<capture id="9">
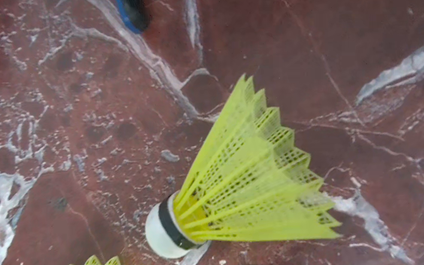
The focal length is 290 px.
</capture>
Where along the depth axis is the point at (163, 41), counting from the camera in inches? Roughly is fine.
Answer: 6
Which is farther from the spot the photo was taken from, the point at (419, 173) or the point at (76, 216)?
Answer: point at (76, 216)
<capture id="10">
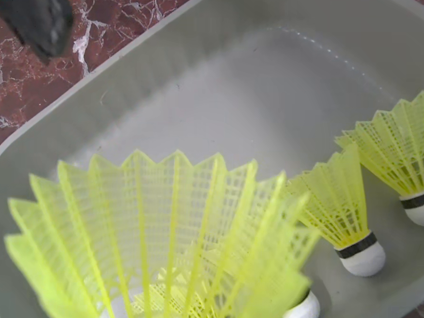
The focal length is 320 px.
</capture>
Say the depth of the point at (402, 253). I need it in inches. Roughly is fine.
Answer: 9
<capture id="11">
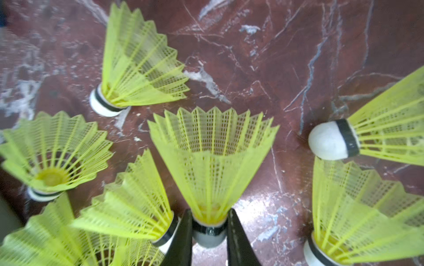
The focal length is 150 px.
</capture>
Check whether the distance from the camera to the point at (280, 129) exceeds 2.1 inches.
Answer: yes
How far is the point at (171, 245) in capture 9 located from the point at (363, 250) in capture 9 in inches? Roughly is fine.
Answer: 4
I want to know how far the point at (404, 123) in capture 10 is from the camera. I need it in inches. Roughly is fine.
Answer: 9
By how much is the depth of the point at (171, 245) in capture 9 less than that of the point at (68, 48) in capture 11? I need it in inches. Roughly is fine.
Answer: 1
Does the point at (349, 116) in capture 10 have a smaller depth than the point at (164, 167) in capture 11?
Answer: no
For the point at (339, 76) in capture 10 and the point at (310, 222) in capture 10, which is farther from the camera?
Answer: point at (339, 76) in capture 10
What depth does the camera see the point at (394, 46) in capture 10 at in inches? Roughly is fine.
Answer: 11
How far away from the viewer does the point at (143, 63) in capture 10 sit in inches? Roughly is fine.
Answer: 12
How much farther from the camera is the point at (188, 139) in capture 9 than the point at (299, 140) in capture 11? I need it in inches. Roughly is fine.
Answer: 1
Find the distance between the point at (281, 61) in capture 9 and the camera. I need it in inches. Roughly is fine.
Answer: 6
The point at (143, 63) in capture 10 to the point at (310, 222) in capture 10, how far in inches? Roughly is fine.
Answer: 8
